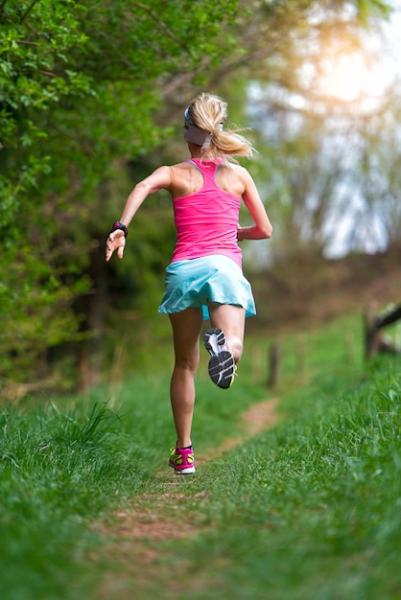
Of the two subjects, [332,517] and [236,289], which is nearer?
[332,517]

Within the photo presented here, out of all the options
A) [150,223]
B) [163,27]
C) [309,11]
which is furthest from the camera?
[150,223]

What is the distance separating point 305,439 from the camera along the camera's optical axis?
13.4ft

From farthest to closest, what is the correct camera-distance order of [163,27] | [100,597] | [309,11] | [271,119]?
[271,119] → [309,11] → [163,27] → [100,597]

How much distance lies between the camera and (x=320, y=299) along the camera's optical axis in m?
25.8

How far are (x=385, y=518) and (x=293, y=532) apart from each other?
30cm

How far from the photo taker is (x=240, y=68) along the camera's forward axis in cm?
1068

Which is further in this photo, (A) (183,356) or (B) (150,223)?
(B) (150,223)

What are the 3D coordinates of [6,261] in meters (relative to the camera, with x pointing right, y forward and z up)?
(-1.75, 6.01, 0.35)

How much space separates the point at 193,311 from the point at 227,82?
911 centimetres

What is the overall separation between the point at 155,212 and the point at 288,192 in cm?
886

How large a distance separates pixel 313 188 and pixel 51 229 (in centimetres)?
1887

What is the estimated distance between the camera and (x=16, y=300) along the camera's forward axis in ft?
20.0

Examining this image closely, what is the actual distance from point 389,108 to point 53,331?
11.3m

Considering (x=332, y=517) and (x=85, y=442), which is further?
(x=85, y=442)

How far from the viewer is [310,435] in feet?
14.3

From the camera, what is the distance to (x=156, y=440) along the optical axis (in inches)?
224

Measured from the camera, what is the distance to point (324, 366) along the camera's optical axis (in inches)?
653

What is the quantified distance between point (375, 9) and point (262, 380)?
9.56 metres

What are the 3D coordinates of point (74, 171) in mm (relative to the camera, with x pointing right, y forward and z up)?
(-1428, 7562, 1461)

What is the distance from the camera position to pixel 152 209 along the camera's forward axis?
42.3ft

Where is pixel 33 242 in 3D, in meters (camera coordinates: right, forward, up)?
(-2.28, 9.11, 0.78)

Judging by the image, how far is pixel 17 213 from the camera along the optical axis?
6.19 m
